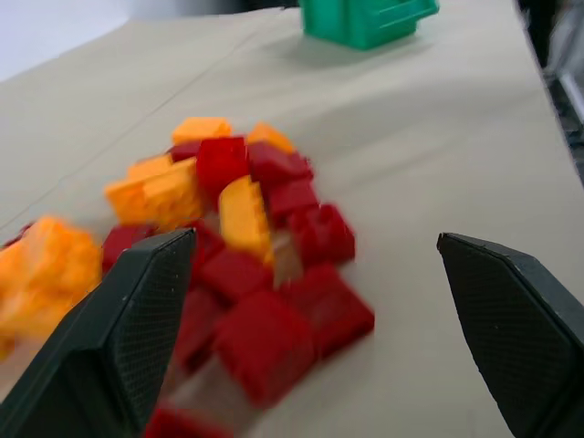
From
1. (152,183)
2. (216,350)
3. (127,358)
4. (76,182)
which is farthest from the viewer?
(76,182)

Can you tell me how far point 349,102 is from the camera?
1.172 feet

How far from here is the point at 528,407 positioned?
66 mm

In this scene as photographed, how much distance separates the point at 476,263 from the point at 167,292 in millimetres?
71

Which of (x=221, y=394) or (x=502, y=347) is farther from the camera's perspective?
(x=221, y=394)

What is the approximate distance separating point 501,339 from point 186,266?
0.245 ft

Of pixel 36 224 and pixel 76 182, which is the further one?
pixel 76 182

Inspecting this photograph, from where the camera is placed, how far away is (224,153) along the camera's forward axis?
23.0 cm

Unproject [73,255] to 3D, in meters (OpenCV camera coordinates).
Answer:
(-0.114, 0.018, 0.186)

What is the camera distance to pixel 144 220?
225 millimetres

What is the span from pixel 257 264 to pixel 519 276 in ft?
0.393

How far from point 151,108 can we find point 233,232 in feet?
1.036

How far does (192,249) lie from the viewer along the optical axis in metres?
0.100

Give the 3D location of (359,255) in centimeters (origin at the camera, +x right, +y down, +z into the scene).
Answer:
(3.7, 2.0, 19.9)

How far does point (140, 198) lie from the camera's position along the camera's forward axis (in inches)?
8.78

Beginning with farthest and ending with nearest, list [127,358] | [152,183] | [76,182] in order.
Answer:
[76,182] → [152,183] → [127,358]

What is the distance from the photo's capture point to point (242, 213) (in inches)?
7.89

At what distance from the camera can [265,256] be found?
0.601ft

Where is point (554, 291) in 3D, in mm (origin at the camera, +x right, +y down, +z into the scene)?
(49, 14, 67)

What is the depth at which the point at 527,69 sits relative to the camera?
0.367 metres

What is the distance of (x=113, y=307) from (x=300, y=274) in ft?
0.432

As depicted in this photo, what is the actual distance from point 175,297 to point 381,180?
0.195m

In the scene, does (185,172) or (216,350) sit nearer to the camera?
(216,350)
